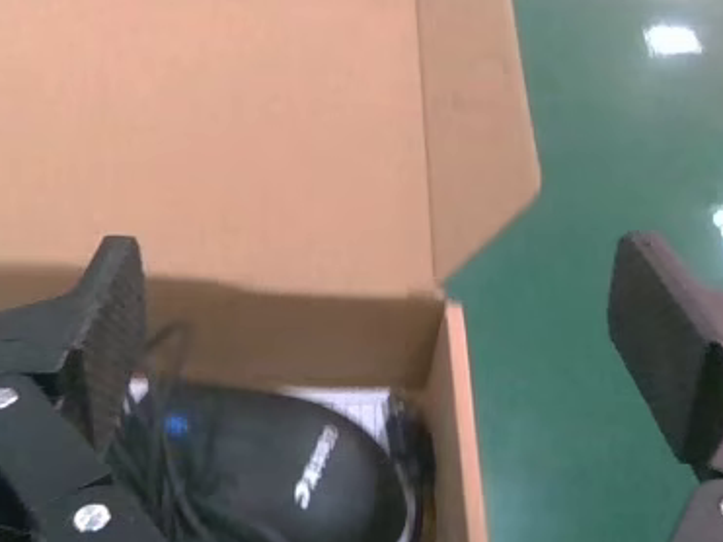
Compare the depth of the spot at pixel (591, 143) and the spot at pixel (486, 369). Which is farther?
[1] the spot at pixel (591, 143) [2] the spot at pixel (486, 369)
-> [1] the spot at pixel (591, 143)
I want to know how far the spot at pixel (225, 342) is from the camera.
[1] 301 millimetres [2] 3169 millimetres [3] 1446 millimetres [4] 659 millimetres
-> [1] 301 millimetres
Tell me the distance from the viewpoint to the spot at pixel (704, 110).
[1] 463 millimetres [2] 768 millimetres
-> [1] 463 millimetres
